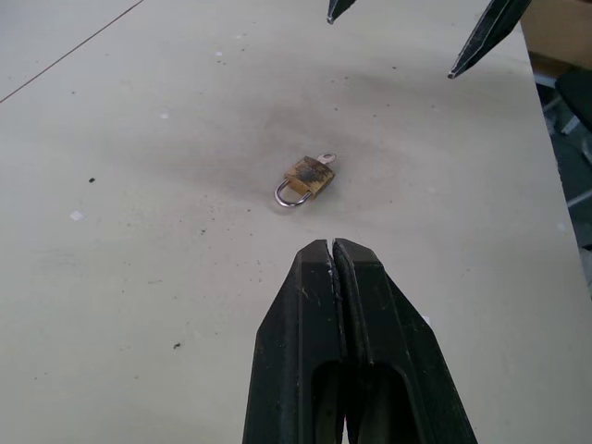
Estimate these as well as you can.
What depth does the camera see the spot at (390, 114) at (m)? Close to 0.280 m.
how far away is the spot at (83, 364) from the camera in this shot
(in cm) 14.6 cm.
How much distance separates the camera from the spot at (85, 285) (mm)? It's 166 mm away.
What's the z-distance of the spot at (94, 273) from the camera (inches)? Depth: 6.7 in.
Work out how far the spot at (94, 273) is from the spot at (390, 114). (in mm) About 227 mm apart.
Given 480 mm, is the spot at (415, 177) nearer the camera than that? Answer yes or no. Yes.
